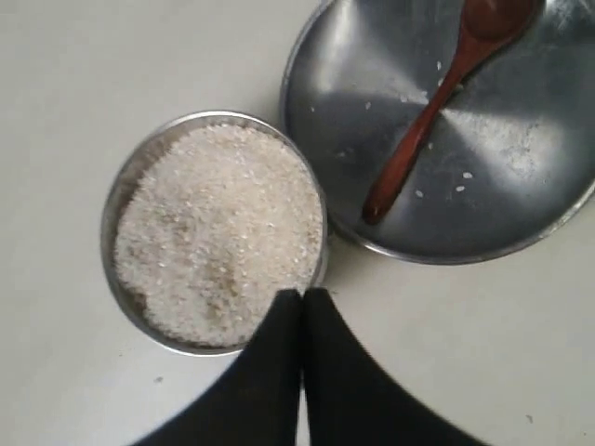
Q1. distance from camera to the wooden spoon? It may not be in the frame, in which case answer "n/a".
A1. 28.9 cm or so.

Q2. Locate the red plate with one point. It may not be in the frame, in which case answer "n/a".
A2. n/a

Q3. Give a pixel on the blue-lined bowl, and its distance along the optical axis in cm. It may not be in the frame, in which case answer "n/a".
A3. n/a

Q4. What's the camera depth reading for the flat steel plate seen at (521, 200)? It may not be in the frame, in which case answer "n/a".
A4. Approximately 26.9 cm.

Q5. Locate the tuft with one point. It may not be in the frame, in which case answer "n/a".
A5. n/a

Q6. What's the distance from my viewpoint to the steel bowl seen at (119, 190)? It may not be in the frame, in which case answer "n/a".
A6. I'd say 27.6 cm.

